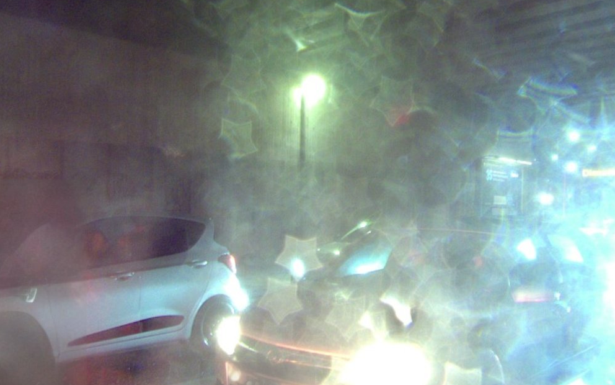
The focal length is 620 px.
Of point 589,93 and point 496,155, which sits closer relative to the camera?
point 589,93

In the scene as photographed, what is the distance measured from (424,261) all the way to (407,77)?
14.3 metres

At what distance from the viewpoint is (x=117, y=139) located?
12.4 m

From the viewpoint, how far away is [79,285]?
16.8 ft

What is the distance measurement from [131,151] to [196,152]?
1760mm

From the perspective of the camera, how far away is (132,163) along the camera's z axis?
1267 centimetres

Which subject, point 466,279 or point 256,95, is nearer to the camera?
point 466,279

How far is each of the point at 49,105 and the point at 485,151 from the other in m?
18.0

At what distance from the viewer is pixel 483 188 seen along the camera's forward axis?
80.9 feet

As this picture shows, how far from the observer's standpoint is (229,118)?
581 inches

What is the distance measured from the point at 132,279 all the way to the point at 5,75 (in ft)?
22.9

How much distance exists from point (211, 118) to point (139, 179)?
2447 millimetres

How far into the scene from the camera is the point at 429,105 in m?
24.8

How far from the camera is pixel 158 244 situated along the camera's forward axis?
5.92 m

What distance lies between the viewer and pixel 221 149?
14583mm

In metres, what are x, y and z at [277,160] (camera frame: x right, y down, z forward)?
(-0.81, -0.80, 16.08)

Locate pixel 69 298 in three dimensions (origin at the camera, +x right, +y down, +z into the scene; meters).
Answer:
(-2.03, 0.88, 5.04)

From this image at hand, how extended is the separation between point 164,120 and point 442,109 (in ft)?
43.1

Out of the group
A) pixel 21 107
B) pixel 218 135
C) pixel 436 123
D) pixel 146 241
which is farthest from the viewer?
pixel 436 123

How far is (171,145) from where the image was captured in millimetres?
13491

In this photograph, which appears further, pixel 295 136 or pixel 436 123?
pixel 436 123

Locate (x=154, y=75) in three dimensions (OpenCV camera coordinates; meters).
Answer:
(-3.33, -2.45, 13.12)

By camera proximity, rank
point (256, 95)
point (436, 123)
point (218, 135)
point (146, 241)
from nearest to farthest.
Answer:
point (146, 241) → point (218, 135) → point (256, 95) → point (436, 123)
